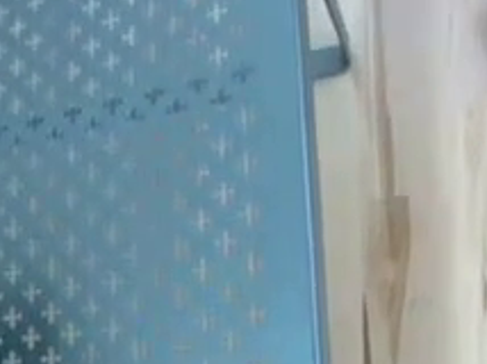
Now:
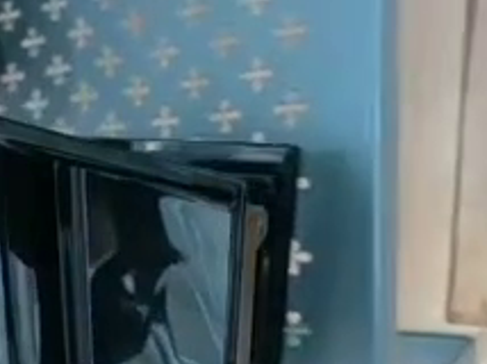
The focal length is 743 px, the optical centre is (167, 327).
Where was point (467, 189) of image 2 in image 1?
out of view
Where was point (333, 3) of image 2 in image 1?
out of view
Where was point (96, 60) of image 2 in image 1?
out of view
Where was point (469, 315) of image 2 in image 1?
out of view
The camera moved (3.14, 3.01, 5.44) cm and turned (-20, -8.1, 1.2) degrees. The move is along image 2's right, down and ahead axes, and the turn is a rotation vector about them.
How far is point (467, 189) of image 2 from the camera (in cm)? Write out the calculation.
Match in image 1: out of view, so can't triangulate
Depth by eye ≈ 28.4 cm
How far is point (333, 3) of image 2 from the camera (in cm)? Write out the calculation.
Match in image 1: out of view, so can't triangulate
Depth by eye ≈ 15.1 cm
